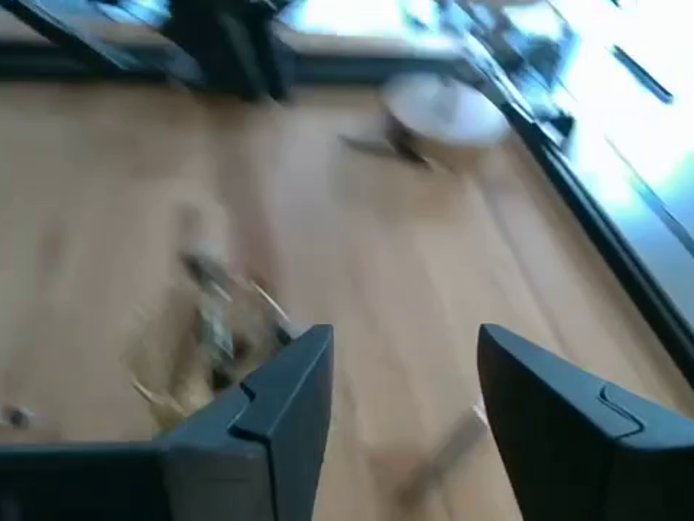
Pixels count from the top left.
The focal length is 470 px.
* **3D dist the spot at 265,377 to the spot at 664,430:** 2.3 inches
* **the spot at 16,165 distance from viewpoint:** 18.0 inches
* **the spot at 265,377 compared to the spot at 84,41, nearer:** the spot at 265,377
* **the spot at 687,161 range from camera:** 90.3 inches
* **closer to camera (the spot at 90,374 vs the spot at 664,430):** the spot at 664,430
